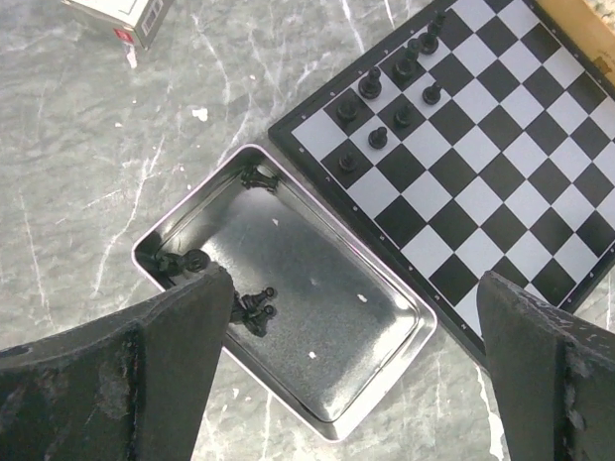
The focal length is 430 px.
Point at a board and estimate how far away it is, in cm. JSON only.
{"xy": [525, 175], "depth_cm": 37.5}
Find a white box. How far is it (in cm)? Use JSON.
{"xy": [119, 9], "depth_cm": 31.7}
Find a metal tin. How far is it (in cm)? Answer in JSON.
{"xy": [352, 324], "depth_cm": 34.2}
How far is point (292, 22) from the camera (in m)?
0.378
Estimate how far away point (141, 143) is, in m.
0.338
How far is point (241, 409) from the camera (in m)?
0.320
